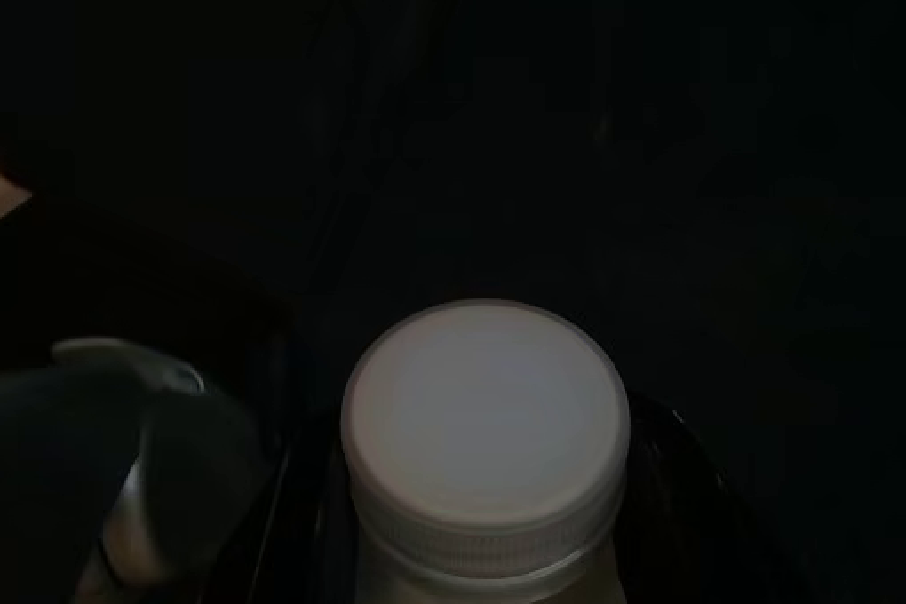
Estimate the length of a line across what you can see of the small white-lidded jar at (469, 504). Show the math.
Real size ~ 2.9 cm
Edges: (356, 505), (619, 503)
Apparent size = sqrt((619 - 356)**2 + (505 - 503)**2) = 263 px
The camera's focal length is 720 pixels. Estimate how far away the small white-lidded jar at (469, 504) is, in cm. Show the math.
Depth = focal length * real size / apparent size = 720 * 2.9 / 263 = 7.9 cm
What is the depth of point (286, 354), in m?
0.581
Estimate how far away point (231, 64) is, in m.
0.568
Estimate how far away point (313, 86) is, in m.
0.579
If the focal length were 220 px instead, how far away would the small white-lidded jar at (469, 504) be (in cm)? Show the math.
Depth = focal length * real size / apparent size = 220 * 2.9 / 263 = 2.4 cm
